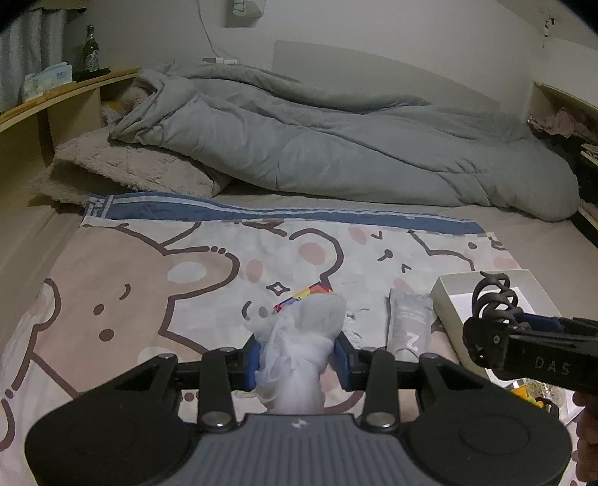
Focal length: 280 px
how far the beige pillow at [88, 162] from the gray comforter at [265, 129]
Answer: about 43.6 centimetres
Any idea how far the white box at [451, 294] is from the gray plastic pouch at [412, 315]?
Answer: about 13.1 centimetres
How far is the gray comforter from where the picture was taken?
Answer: about 63.7 centimetres
